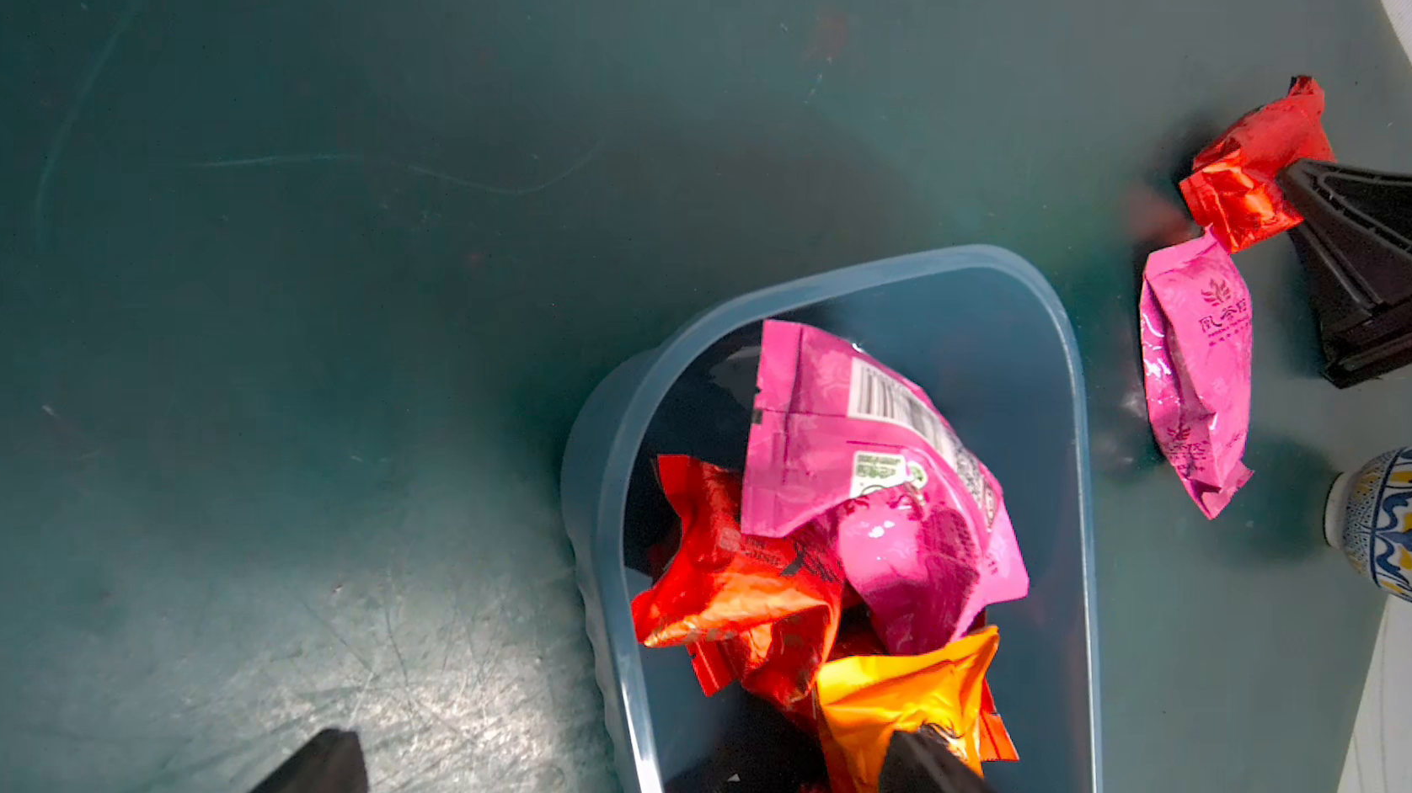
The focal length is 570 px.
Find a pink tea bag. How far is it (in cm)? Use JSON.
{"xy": [1192, 300], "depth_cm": 27.3}
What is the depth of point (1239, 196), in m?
0.28
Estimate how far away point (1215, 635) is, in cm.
35.4
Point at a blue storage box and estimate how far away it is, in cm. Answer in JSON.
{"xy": [956, 313], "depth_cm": 17.5}
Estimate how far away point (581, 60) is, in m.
0.17
